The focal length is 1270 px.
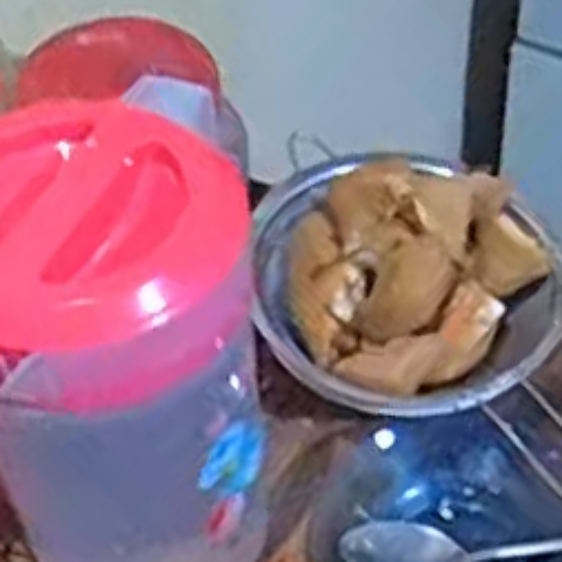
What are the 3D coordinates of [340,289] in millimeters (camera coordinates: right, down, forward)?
(31, 5, 665)

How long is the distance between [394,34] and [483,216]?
41.61 inches

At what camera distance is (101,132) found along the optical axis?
1.667 feet

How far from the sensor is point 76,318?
1.511 ft

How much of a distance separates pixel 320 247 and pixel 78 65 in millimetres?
164

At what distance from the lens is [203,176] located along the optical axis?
1.652 ft

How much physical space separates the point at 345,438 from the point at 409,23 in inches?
42.37

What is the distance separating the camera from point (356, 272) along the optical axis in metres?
0.671

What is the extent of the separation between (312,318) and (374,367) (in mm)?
42

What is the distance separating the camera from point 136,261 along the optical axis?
48.1 cm

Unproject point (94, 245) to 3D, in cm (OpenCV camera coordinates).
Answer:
(-6.8, -1.2, 48.0)

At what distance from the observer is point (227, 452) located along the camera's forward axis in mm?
541

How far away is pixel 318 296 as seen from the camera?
672 millimetres

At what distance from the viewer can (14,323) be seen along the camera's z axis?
0.456m

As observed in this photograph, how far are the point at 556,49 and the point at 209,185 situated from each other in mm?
1127

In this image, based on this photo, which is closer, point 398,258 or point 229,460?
point 229,460

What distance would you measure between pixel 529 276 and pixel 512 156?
1.079 meters

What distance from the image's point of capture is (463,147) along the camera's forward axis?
171.7 cm

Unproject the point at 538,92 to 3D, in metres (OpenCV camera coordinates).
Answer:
(0.325, -0.237, 1.616)
